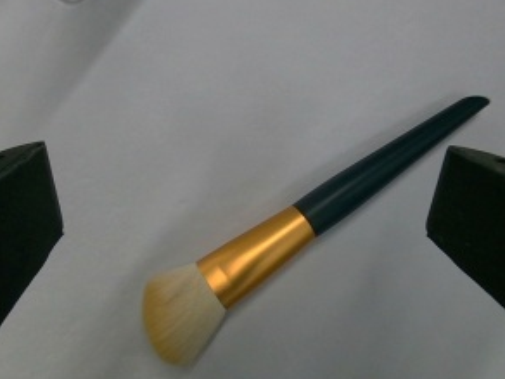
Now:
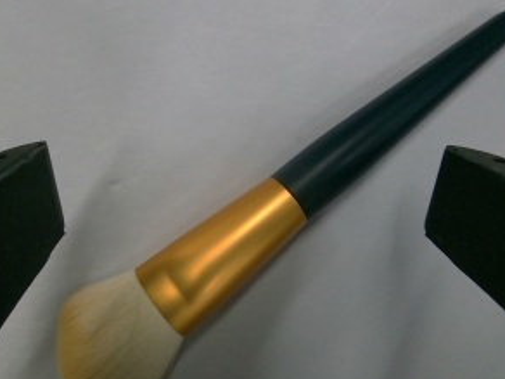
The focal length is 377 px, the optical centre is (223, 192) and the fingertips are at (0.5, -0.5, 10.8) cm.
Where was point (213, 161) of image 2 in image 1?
[251, 191]
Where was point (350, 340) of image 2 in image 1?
[346, 326]
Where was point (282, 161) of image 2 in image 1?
[301, 194]
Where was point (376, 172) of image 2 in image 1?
[370, 205]
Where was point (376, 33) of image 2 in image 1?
[374, 106]
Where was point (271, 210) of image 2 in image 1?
[291, 227]
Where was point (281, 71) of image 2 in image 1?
[303, 130]
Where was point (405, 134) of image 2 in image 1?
[391, 179]
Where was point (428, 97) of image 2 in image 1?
[408, 154]
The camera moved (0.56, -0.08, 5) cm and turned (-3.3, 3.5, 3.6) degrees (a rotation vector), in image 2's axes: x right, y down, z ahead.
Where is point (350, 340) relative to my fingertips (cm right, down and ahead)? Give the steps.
In image 1: (346, 326)
Lens distortion: small
Corrected for the turn = (346, 326) rotated by (3.3, -3.5, -3.6) degrees = (326, 293)
Parallax in y = 293 − 340 = -47 px
Pixels from centre = 293 − 192 = 101 px
Depth = (focal length × move down − pixels from centre × move ahead) / parallax = (377 × (-0.08) − 101 × 5) / (-47) = (-30.16 − 505) / (-47) = -535.16 / (-47) = 11.4 cm
Right of the camera = (x − centre x) × depth / focal length = (350 − 223) × 11.4 / 377 = 3.8 cm
Down from the camera = (y − centre y) × depth / focal length = (340 − 192) × 11.4 / 377 = 4.5 cm
From the fingertips = (right, down, depth) − fingertips = (3.8, 4.5, 11.4) − (0.5, -0.5, 10.8) = (3.3, 5.0, 0.6) cm
Is that point where the fingertips would close? no
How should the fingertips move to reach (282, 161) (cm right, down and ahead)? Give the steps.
In image 1: (301, 194)
Lens distortion: small
Corrected for the turn = (301, 194) rotated by (3.3, -3.5, -3.6) degrees = (277, 168)
Parallax in y = 168 − 161 = 7 px, too small to triangulate
Estimated depth ≈ 11.8 cm
Right of the camera = (x − centre x) × depth / focal length = (282 − 223) × 11.8 / 377 = 1.8 cm
Down from the camera = (y − centre y) × depth / focal length = (161 − 192) × 11.8 / 377 = -1.0 cm
From the fingertips = (right, down, depth) − fingertips = (1.8, -1.0, 11.8) − (0.5, -0.5, 10.8) = (1.3, -0.5, 1.0) cm
Is that point where the fingertips would close? maybe
